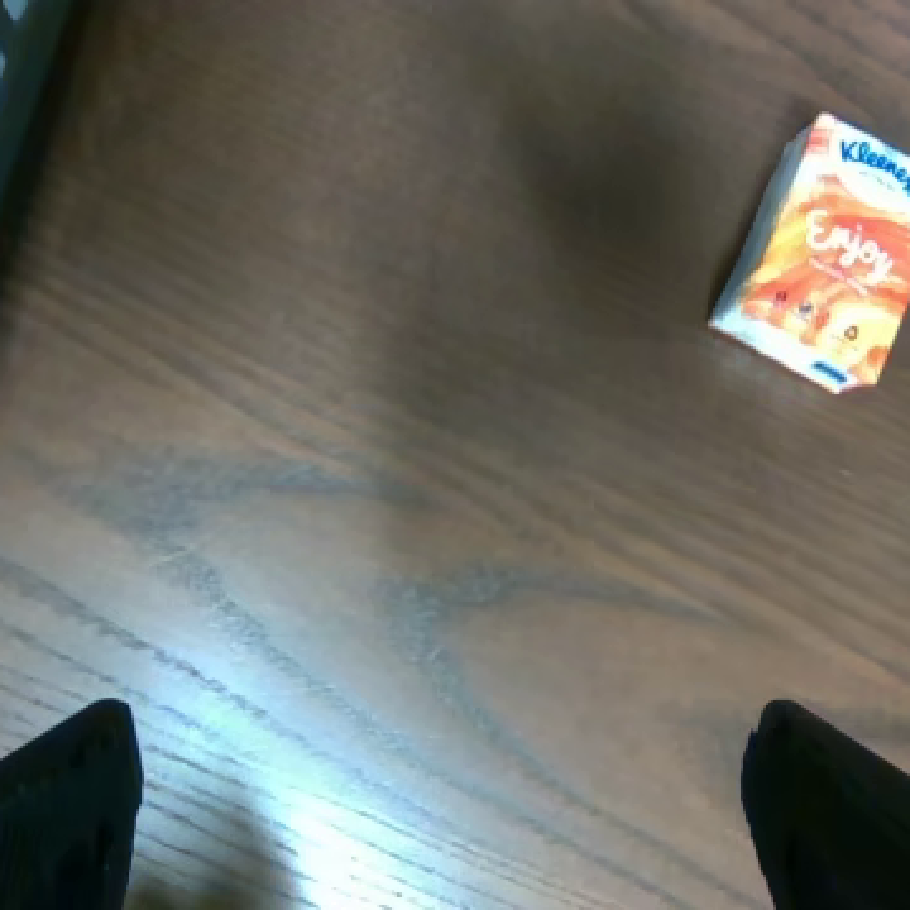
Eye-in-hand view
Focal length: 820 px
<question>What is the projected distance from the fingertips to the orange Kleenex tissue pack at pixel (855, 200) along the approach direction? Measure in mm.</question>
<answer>~191 millimeters</answer>
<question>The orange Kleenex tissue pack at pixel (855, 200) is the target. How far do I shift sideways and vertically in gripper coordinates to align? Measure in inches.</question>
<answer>5.1 inches to the right, 1.3 inches up</answer>
